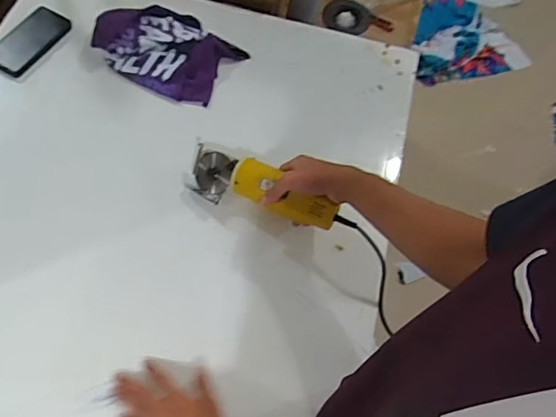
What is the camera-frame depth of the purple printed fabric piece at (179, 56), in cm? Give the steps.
Edges: (99, 15), (216, 79)
Actual size parallel to the image plane ≈ 25.3 cm
Apparent size = √((216 − 99)² + (79 − 15)²) = 133 px
Focal length ≈ 480 px
Distance = focal length × actual size ÷ apparent size = 480 × 25.3 ÷ 133 = 91.3 cm
